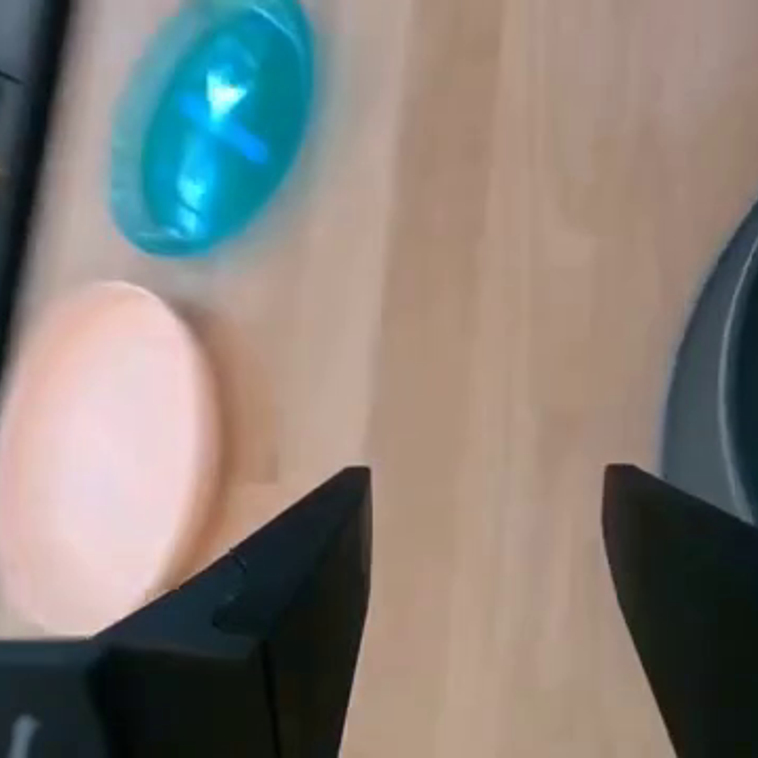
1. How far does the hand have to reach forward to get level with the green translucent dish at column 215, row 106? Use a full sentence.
The axial distance from the jaws to the green translucent dish at column 215, row 106 is 30.7cm.
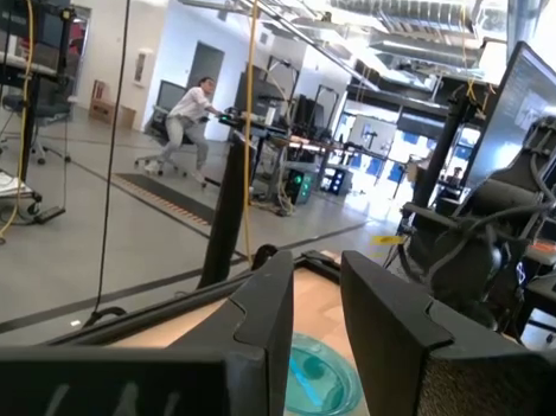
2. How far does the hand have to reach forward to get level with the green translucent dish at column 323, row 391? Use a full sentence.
The axial distance from the jaws to the green translucent dish at column 323, row 391 is 26.7cm.
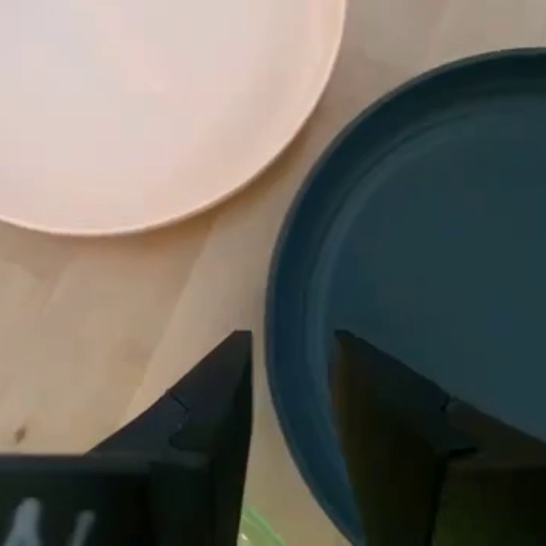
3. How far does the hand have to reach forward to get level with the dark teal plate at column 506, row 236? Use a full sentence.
The axial distance from the jaws to the dark teal plate at column 506, row 236 is 8.5cm.
